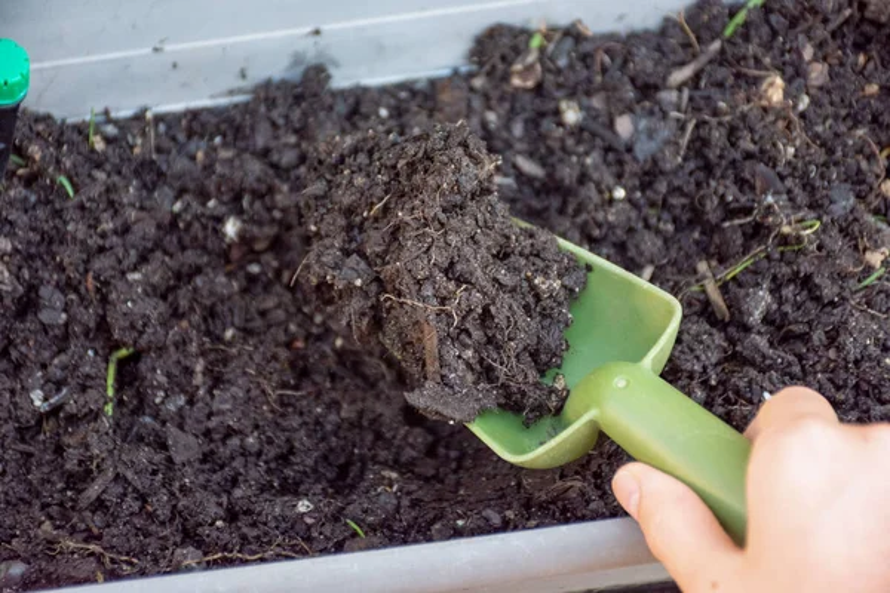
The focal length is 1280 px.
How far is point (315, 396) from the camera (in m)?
0.491
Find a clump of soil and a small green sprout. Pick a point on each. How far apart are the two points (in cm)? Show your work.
Clump of soil: pixel (438, 272), depth ≈ 43.6 cm
Small green sprout: pixel (113, 378), depth ≈ 47.6 cm
Difference in the image plane ≈ 12.7 cm
Depth difference = 47.6 − 43.6 = 4.0 cm
Distance = √(difference in the image plane² + depth difference²) = √(12.7² + 4.0²) = 13.3 cm
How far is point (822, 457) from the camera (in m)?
0.359
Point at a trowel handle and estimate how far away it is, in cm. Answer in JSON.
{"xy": [674, 438], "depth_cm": 39.8}
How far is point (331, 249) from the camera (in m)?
0.454
